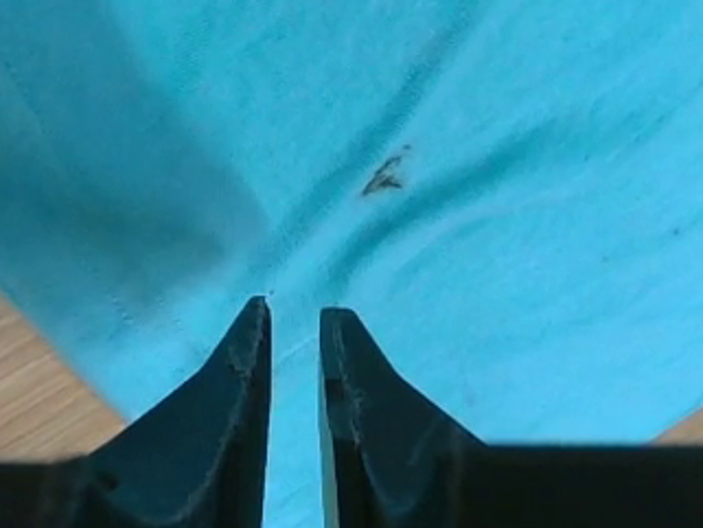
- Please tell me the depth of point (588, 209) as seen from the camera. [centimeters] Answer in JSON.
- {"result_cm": 20.4}
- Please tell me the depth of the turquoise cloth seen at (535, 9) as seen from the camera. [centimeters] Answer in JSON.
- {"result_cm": 15.3}
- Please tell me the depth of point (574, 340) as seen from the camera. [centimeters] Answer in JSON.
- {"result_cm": 24.7}
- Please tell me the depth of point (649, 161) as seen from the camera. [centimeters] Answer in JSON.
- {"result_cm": 20.2}
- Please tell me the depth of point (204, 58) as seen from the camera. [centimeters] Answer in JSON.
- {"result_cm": 12.8}
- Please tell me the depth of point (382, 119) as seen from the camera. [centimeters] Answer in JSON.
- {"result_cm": 15.3}
